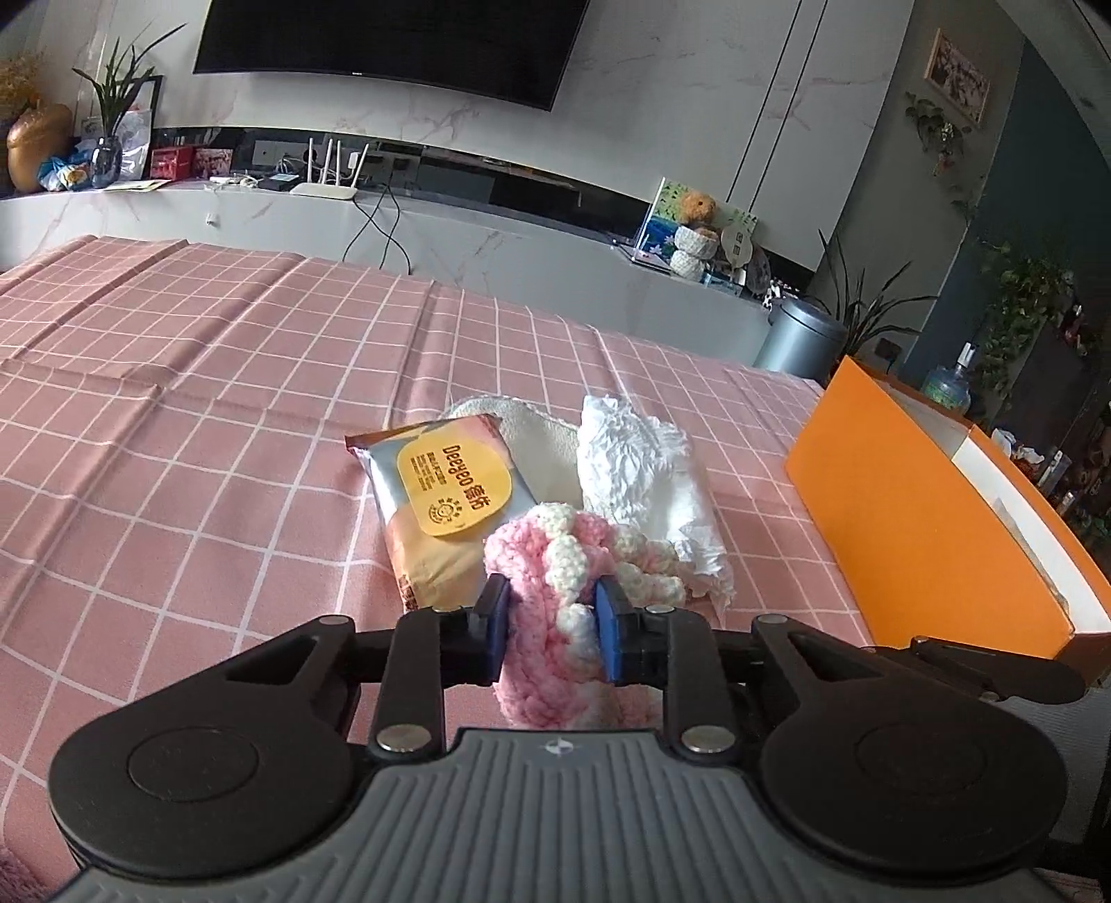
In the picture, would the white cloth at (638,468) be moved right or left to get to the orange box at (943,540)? right
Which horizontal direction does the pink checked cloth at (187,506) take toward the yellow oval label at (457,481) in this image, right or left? right
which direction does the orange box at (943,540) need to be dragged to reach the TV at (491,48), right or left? left
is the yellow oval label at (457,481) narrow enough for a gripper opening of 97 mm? yes
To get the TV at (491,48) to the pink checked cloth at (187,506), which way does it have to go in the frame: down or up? down
